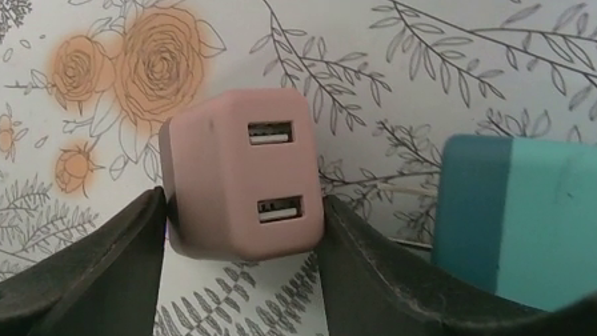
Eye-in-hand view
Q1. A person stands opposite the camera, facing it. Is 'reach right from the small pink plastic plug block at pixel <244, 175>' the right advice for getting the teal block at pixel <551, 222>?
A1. No

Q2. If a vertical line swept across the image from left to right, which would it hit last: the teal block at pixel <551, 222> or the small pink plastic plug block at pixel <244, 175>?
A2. The teal block

